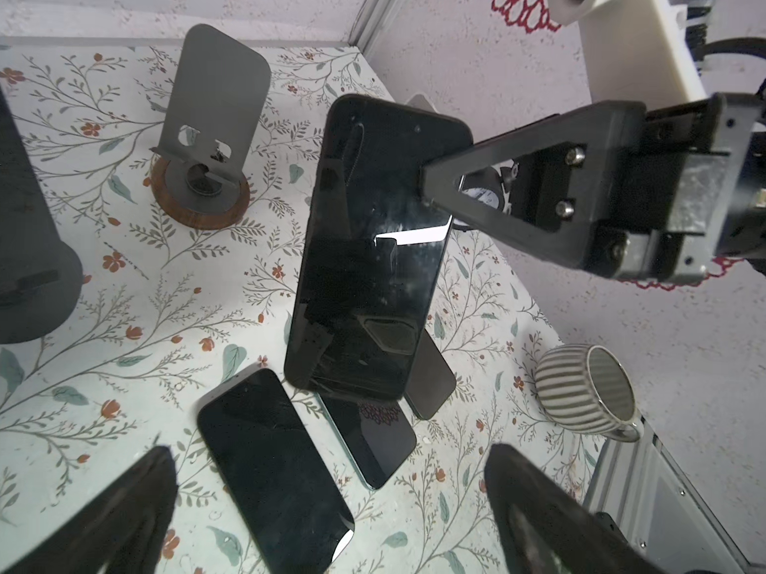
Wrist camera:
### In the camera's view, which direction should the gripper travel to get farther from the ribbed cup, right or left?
Left

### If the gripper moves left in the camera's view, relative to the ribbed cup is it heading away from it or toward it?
Away from it

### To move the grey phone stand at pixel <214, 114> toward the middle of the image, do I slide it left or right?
Right

